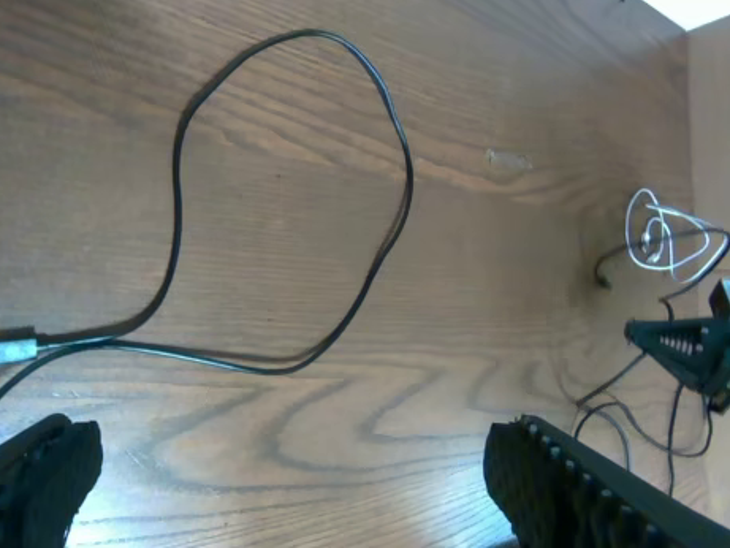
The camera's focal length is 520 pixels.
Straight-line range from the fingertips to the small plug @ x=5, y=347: 25.6 cm.
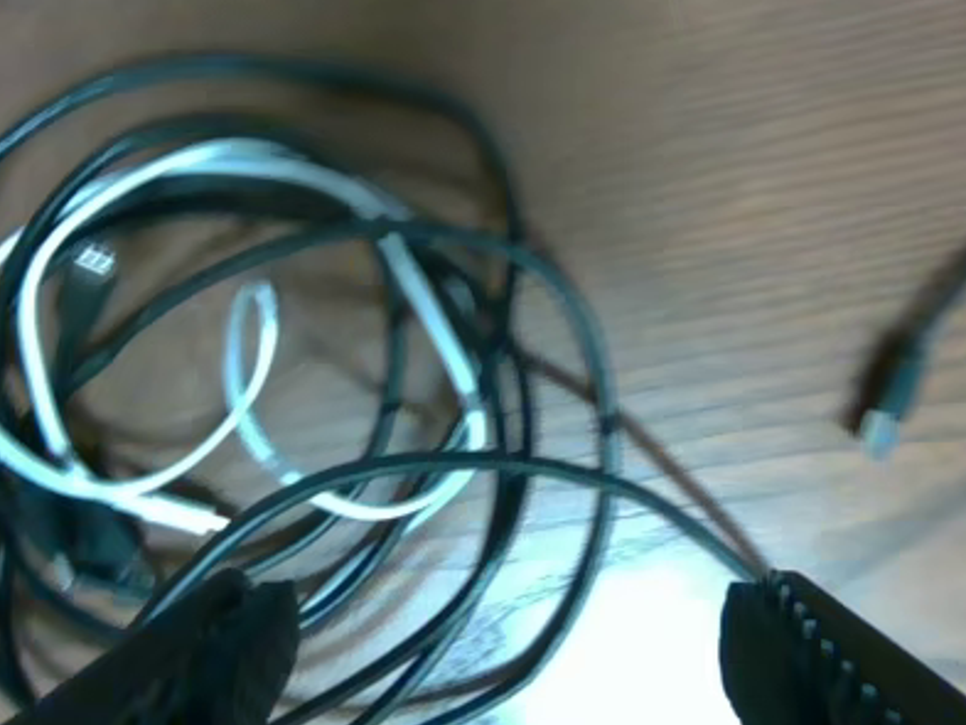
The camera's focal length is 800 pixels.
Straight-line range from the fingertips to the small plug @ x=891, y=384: 16.7 cm.
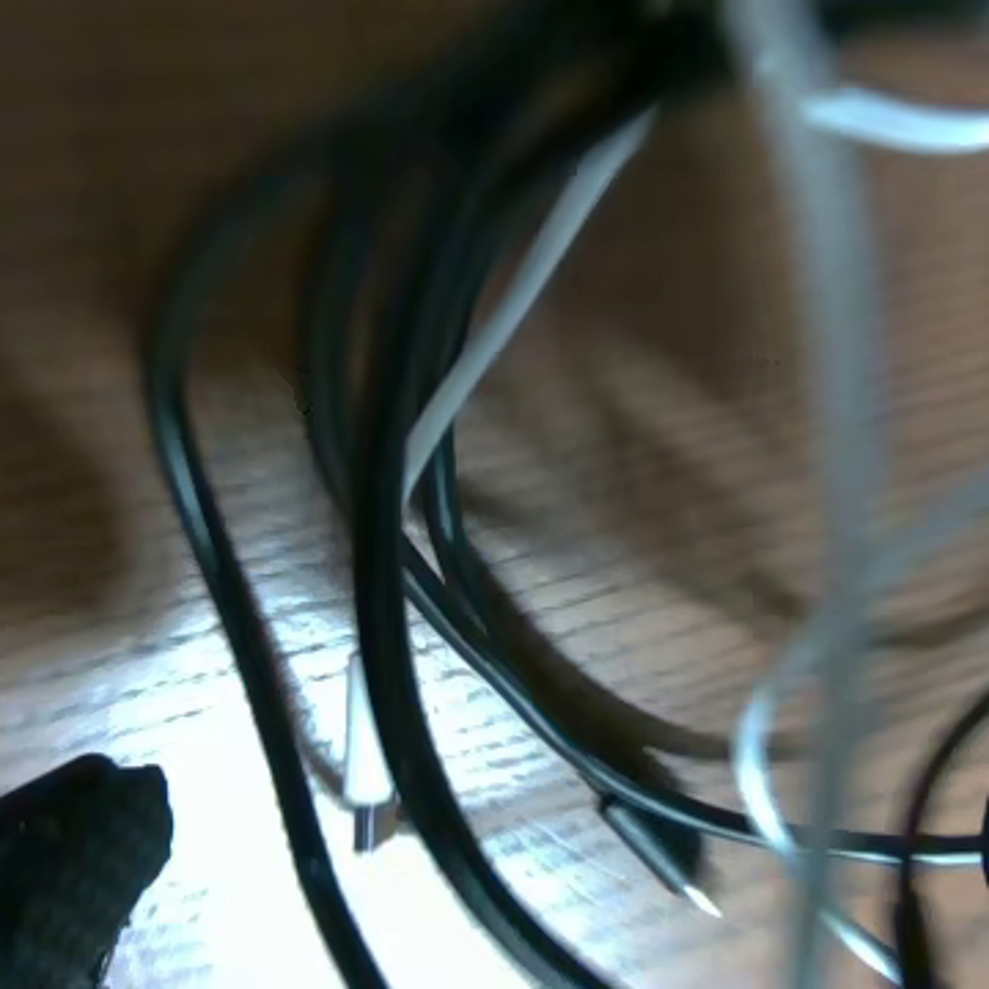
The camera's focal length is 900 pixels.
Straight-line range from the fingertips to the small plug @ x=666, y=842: 6.5 cm.
